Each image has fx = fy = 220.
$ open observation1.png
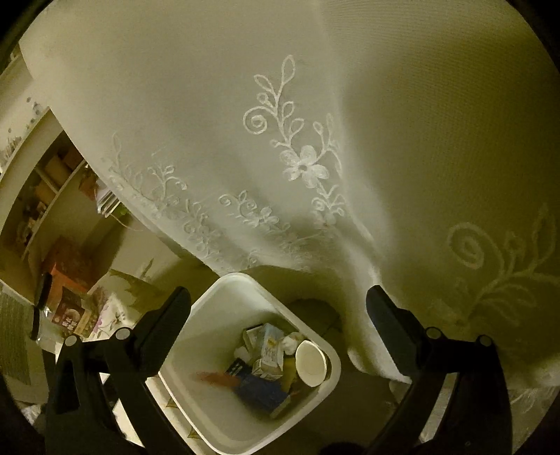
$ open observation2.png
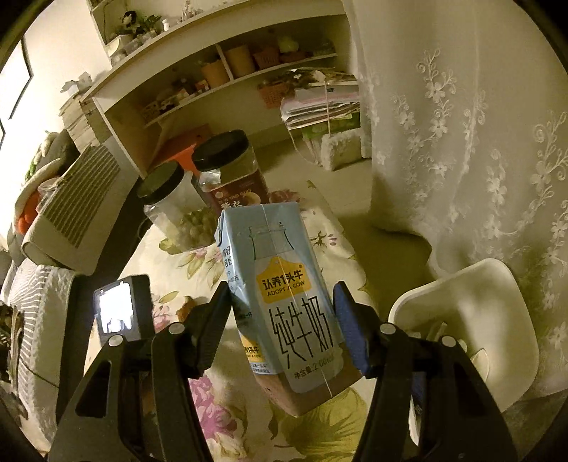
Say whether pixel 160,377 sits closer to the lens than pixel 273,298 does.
yes
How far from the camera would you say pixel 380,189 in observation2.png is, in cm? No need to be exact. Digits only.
50
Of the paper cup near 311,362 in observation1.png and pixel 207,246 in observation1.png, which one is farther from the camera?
paper cup near 311,362 in observation1.png
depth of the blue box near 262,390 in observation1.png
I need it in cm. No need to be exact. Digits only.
32
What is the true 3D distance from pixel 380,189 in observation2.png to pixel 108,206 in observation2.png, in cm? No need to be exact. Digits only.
106
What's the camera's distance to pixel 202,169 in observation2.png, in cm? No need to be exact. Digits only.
30
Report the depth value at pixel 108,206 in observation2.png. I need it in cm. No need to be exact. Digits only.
75
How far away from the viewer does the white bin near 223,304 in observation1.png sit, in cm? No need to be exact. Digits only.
34
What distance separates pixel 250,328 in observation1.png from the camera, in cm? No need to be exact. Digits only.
42
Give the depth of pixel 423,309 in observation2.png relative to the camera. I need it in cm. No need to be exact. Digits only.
28
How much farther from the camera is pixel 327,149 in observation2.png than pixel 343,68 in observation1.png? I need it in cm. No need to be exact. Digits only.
72
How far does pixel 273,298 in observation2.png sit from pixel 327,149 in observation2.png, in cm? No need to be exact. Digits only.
80
